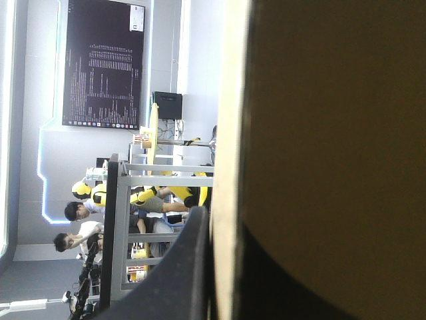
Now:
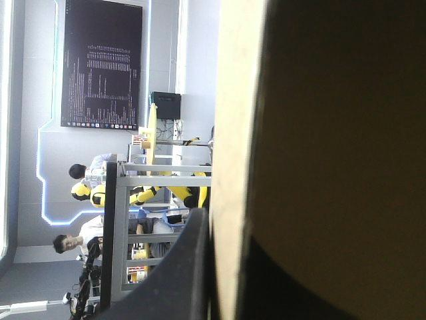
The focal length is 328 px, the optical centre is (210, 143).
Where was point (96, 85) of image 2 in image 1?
[97, 84]
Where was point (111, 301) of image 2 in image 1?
[111, 300]
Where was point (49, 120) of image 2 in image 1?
[51, 119]
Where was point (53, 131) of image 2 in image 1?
[54, 130]
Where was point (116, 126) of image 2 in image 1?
[117, 125]
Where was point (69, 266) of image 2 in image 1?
[69, 264]
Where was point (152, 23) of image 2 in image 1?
[154, 22]
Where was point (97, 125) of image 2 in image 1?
[98, 124]
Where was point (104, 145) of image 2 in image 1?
[105, 144]
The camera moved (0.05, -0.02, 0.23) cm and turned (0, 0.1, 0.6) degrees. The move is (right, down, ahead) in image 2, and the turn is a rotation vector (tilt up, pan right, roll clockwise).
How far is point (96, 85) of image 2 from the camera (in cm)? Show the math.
Match in image 1: (97, 84)
Lens distortion: small
Without the rotation = (97, 84) rotated by (0, -0.1, -0.6) degrees = (96, 85)
Disparity in x = 96 - 96 = 0 px, too small to triangulate
Depth ≈ 538.9 cm
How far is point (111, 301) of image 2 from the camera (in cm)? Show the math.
Match in image 1: (111, 300)
Lens distortion: small
Without the rotation = (111, 300) rotated by (0, -0.1, -0.6) degrees = (112, 301)
Disparity in x = 112 - 111 = 1 px, too small to triangulate
Depth ≈ 167.2 cm
